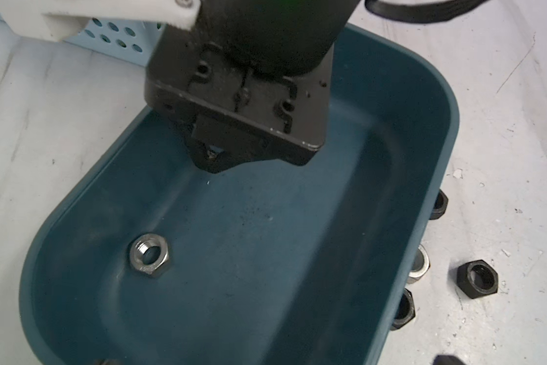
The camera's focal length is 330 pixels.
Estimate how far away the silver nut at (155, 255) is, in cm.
20.4
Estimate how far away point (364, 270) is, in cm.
21.1
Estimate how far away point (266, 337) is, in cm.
19.5
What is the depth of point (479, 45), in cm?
31.4
